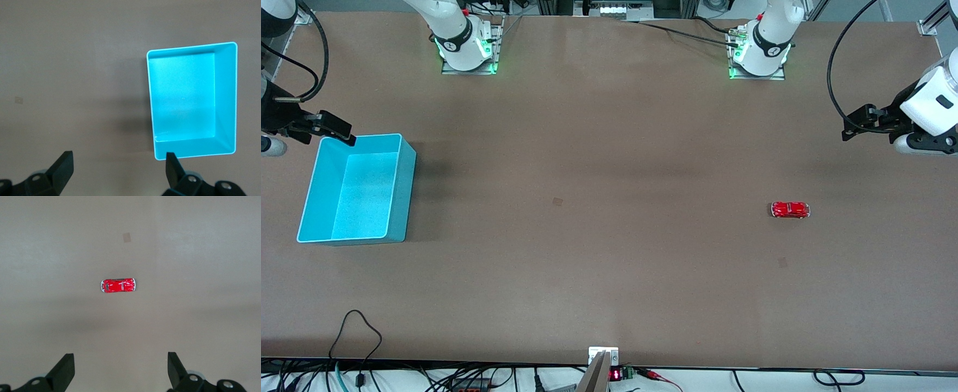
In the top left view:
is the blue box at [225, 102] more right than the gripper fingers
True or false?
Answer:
True.
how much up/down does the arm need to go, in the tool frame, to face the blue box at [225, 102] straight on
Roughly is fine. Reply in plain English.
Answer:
The blue box at [225, 102] is 1 centimetre up.
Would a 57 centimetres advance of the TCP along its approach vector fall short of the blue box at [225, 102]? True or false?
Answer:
False.
